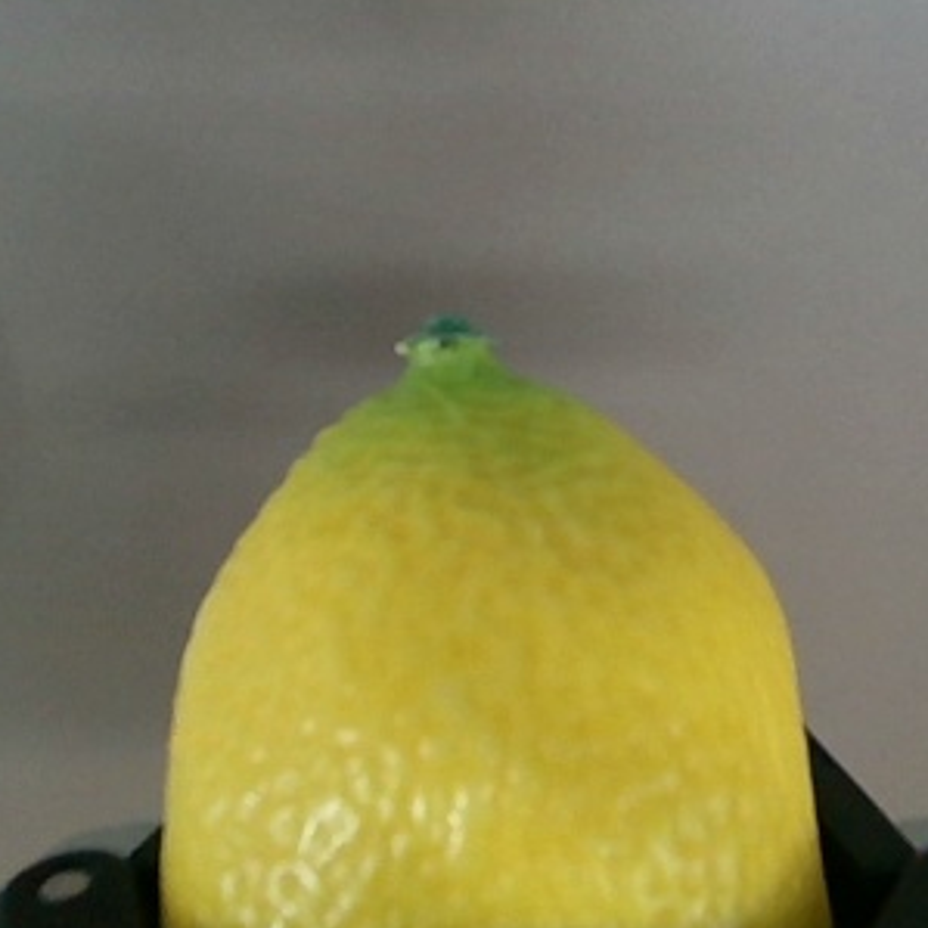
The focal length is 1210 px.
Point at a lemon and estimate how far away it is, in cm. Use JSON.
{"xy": [488, 771], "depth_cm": 9.7}
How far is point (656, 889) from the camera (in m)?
0.10
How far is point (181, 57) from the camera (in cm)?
36.0
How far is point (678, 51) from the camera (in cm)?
35.5
